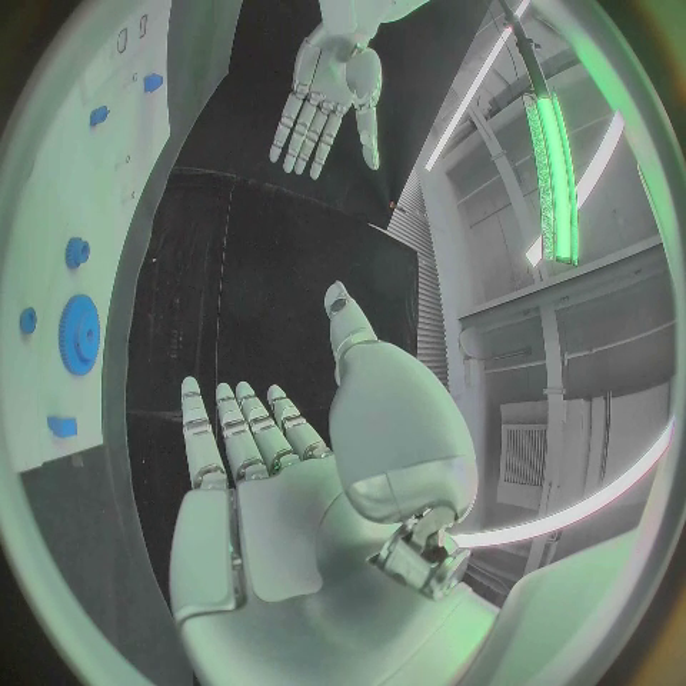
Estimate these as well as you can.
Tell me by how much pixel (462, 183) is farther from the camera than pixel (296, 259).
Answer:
113.2 centimeters.
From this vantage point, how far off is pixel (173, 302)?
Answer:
56.9 centimeters.
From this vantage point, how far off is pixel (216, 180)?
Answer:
63.0 centimeters.
